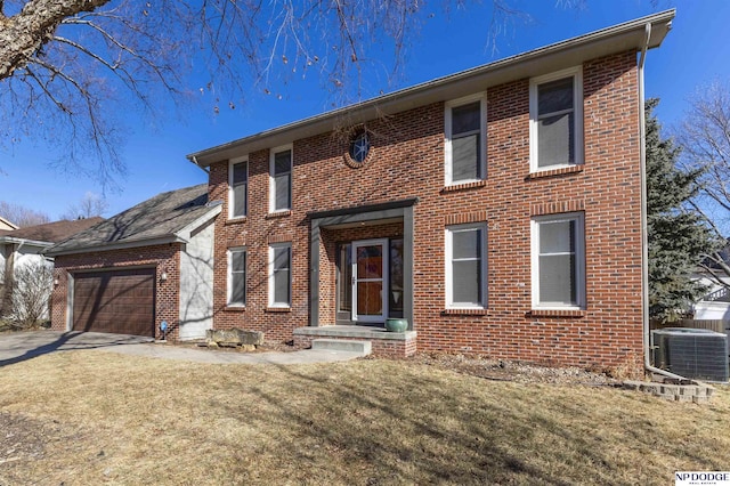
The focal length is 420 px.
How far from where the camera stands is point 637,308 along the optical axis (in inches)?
276

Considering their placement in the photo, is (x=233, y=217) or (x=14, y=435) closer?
(x=14, y=435)

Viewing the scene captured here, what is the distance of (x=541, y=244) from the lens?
26.4 feet

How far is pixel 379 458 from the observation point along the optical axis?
3734mm

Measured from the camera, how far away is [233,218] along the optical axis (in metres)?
12.8

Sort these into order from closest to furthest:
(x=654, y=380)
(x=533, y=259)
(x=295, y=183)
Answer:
(x=654, y=380) < (x=533, y=259) < (x=295, y=183)

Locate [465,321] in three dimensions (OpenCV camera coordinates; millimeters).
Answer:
(2078, 1608, 8562)

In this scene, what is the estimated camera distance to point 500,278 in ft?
27.1

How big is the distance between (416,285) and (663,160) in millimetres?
10309

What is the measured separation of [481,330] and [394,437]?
183 inches

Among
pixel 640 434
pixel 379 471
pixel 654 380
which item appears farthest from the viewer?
pixel 654 380

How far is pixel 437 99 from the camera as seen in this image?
9203 millimetres

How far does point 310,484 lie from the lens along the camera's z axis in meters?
3.28

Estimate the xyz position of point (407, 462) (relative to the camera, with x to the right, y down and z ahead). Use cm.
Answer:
(37, 192, 364)

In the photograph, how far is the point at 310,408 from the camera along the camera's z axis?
5074mm

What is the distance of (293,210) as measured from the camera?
11.4 meters

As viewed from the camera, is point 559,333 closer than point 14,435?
No

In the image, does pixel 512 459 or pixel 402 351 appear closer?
pixel 512 459

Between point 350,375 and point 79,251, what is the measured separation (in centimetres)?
1250

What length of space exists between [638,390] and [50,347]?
13075mm

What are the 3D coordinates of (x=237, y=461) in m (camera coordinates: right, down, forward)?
(-1.12, 1.93, 3.68)

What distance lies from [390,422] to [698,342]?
6.11 metres

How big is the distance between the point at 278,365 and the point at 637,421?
5.52 metres
